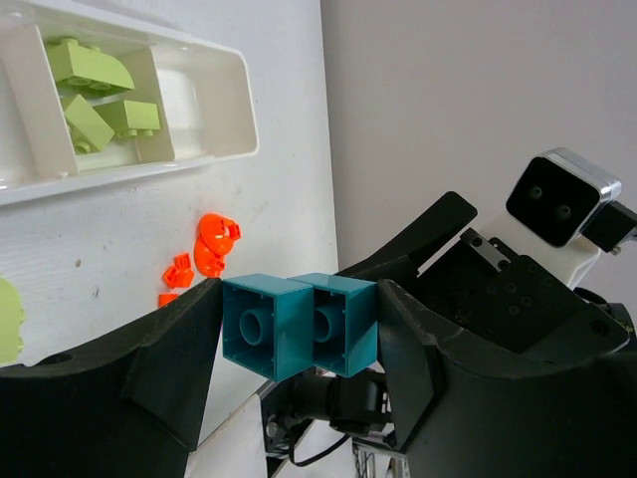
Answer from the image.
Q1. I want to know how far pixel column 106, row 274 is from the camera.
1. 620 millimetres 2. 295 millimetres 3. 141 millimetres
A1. 2

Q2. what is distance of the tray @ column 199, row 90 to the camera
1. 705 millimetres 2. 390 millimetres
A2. 2

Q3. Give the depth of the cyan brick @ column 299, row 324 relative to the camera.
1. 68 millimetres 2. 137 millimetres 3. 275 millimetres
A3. 2

